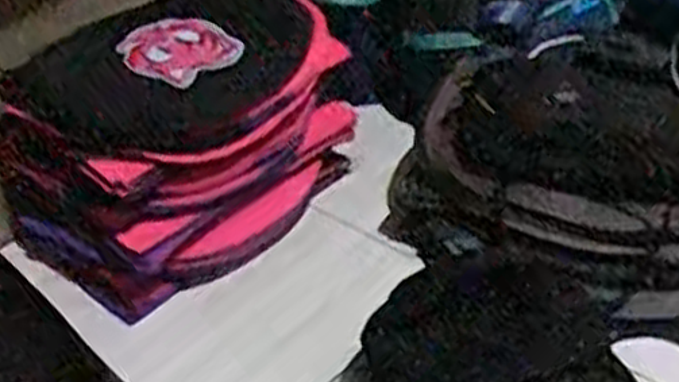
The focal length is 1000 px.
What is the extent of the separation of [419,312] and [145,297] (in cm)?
29.1

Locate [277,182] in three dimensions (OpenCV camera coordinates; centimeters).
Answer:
(-6.4, -0.8, 103.4)

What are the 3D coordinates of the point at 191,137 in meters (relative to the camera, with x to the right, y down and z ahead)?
(-0.159, -0.058, 1.066)

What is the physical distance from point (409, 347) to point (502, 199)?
0.516 ft

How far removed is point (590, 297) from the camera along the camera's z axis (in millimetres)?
856

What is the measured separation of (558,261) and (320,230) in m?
0.292

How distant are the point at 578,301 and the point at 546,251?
51 millimetres

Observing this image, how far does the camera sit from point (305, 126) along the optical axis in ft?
3.399

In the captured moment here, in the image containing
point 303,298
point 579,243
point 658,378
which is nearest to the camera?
point 658,378

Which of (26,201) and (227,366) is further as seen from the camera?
(26,201)

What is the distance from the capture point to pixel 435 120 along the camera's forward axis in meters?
1.040

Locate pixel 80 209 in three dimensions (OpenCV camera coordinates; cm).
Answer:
(-26.9, 1.9, 102.3)

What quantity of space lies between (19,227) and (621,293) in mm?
598

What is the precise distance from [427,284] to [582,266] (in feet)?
0.430

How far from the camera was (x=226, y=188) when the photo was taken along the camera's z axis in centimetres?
96.9

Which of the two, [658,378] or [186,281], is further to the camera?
[186,281]

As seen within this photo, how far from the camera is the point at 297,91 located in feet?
3.185

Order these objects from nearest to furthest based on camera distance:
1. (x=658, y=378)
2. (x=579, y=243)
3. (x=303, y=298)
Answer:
(x=658, y=378), (x=579, y=243), (x=303, y=298)

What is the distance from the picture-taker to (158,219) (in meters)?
0.935

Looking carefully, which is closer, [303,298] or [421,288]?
[421,288]

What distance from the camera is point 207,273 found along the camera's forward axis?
100.7 centimetres

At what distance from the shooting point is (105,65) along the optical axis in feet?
3.250

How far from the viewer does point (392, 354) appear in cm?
85.7
